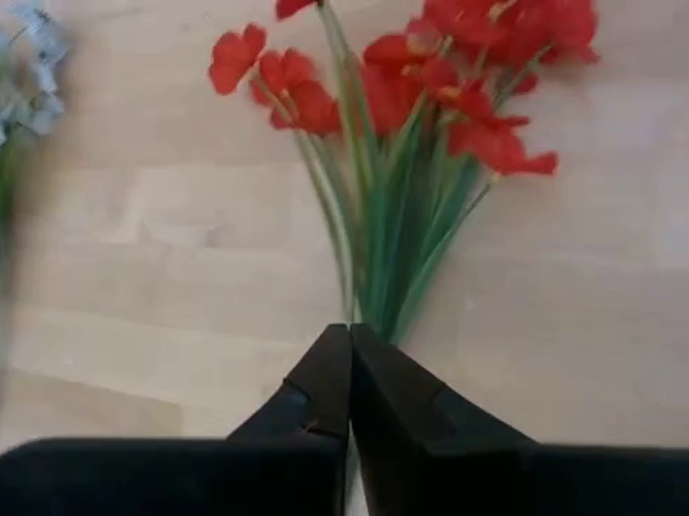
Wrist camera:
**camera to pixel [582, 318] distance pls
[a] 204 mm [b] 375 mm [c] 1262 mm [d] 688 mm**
a

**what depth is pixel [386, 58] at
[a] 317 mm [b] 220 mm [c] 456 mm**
b

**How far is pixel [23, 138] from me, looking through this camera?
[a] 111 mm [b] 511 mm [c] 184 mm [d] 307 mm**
d

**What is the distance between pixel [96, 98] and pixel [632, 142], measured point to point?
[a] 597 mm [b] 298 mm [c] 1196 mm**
b

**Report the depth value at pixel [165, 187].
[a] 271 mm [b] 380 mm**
a

